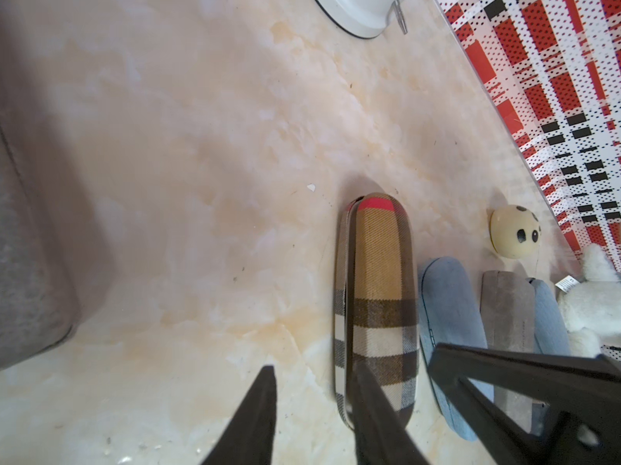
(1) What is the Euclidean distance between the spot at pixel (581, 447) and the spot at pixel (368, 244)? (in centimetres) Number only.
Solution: 13.1
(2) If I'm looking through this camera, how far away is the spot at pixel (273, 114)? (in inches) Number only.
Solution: 7.3
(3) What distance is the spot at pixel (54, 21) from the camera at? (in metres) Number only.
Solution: 0.123
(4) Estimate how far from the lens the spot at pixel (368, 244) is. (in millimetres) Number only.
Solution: 180
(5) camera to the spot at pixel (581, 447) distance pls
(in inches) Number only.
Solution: 4.5
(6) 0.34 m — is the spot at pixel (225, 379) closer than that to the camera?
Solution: yes
